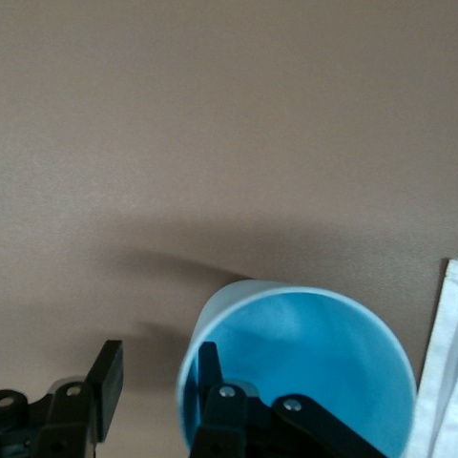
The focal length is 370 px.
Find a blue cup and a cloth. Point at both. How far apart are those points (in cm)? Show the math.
Blue cup: pixel (288, 339), depth ≈ 19.7 cm
Cloth: pixel (449, 410), depth ≈ 20.1 cm
Offset in the image plane ≈ 9.9 cm
Depth offset = 20.1 − 19.7 = 0.4 cm
Total distance = √(offset in the image plane² + depth offset²) = √(9.9² + 0.4²) = 9.9 cm
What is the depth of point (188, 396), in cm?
12.8
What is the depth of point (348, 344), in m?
0.160
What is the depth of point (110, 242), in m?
0.199
